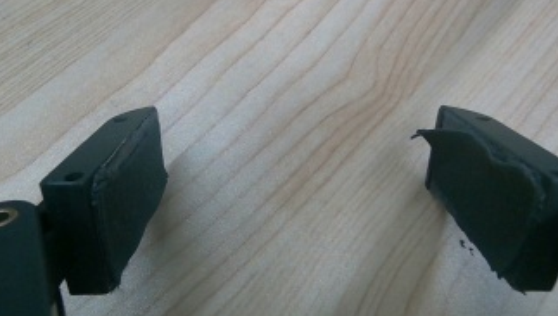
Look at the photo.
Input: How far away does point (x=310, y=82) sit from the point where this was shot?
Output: 11.7 centimetres
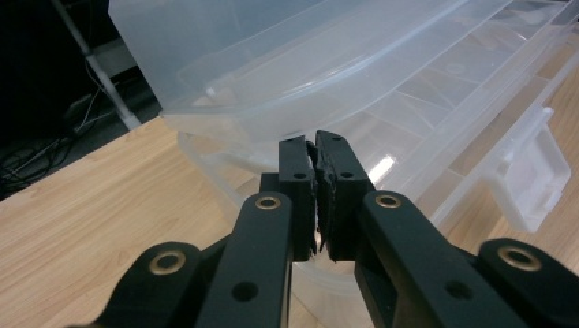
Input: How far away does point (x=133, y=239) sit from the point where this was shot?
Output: 28.6 centimetres
